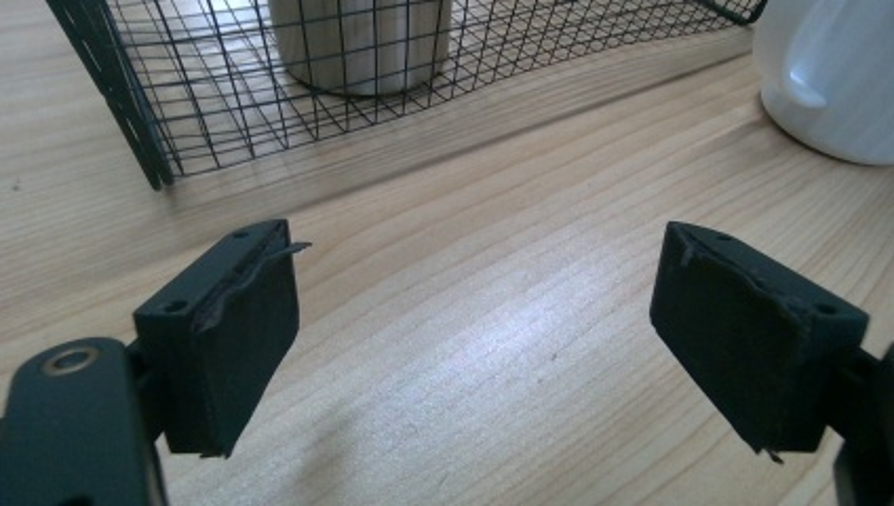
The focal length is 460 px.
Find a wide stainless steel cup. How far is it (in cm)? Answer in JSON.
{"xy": [340, 41], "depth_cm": 17.8}
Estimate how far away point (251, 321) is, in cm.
8.0
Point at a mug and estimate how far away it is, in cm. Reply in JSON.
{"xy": [823, 39], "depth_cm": 19.4}
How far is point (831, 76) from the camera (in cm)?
20.2
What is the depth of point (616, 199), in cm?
19.4
